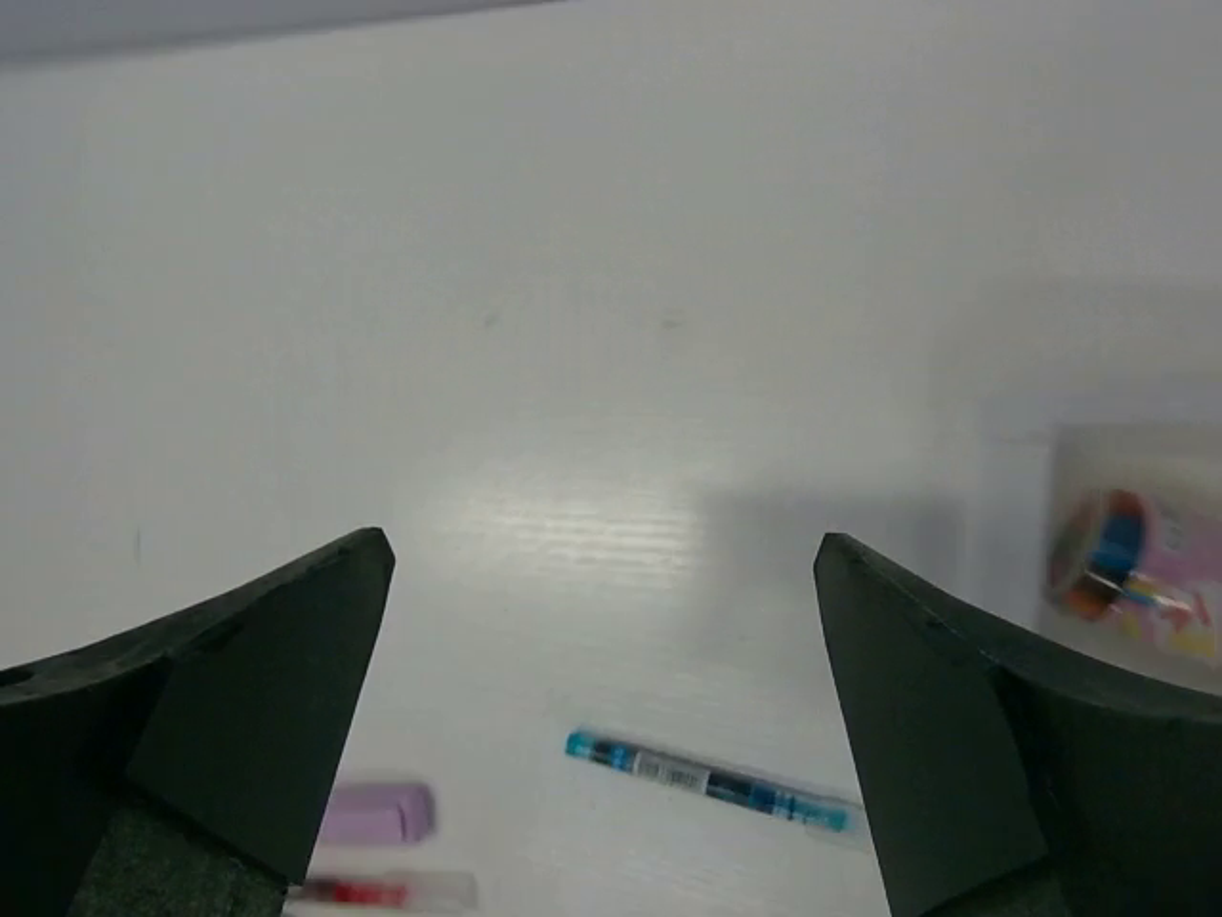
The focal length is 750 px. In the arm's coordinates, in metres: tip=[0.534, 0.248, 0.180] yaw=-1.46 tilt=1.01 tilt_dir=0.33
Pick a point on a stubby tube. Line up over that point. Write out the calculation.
Stubby tube: at (1112, 554)
Where the gripper would land: (749, 539)
Offset right in the image ≈ 0.116 m
Offset up in the image ≈ -0.004 m
Image right, in the arm's axes = (cos(yaw), sin(yaw)) = (cos(-1.46), sin(-1.46)) = (0.111, -0.994)
Image up, in the arm's axes = (-sin(yaw), cos(yaw)) = (0.994, 0.111)
Move = offset right × image right + offset up × image up = 0.116 × (0.111, -0.994) + (-0.004) × (0.994, 0.111) = (0.009, -0.116) m
New position = tip + move = (0.534, 0.248) + (0.009, -0.116) = (0.543, 0.132) m
Length of the move = √(0.009² + (-0.116)²) = 0.116 m
Lined up before the move (within 0.02 m)? 0.116 ≥ 0.02, so no
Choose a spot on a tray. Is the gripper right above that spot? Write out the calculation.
Tray: at (997, 501)
Where the gripper would land: (749, 539)
Offset right in the image ≈ 0.091 m
Offset up in the image ≈ 0.014 m
Image right, in the arm's axes = (cos(yaw), sin(yaw)) = (cos(-1.46), sin(-1.46)) = (0.111, -0.994)
Image up, in the arm's axes = (-sin(yaw), cos(yaw)) = (0.994, 0.111)
Move = offset right × image right + offset up × image up = 0.091 × (0.111, -0.994) + 0.014 × (0.994, 0.111) = (0.024, -0.089) m
New position = tip + move = (0.534, 0.248) + (0.024, -0.089) = (0.558, 0.159) m
Length of the move = √(0.024² + (-0.089)²) = 0.092 m
Lined up (within 0.02 m)? 0.092 ≥ 0.02, so no
